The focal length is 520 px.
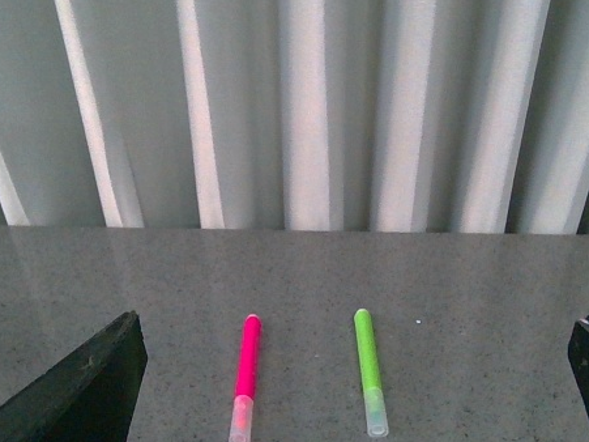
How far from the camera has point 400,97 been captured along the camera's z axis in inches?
22.75

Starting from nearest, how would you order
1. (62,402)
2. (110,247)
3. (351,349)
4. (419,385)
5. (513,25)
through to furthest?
(62,402)
(419,385)
(351,349)
(513,25)
(110,247)

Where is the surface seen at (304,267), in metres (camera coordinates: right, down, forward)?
(0.012, 0.053, 0.602)

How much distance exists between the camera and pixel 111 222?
688 mm

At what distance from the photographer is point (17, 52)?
22.98 inches

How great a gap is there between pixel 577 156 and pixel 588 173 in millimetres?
31

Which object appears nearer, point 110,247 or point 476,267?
point 476,267

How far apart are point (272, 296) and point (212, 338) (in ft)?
0.275

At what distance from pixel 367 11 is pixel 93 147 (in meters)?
0.354

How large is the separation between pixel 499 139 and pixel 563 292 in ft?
0.596

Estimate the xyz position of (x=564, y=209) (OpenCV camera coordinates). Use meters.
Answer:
(0.334, -0.014, 0.632)

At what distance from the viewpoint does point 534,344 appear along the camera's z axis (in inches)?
18.99

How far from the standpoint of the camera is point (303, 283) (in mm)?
575

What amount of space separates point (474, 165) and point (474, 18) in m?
0.166

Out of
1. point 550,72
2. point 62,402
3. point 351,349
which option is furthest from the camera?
point 550,72

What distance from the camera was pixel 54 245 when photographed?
0.648 meters

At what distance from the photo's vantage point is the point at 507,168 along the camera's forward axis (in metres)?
0.601

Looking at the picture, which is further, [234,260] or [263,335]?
[234,260]

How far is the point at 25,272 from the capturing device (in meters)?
0.599

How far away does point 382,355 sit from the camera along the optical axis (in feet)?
1.551

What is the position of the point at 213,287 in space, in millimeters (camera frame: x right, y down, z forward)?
(-88, 72, 570)

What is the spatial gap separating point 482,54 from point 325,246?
11.21 inches

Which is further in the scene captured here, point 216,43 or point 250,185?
point 250,185
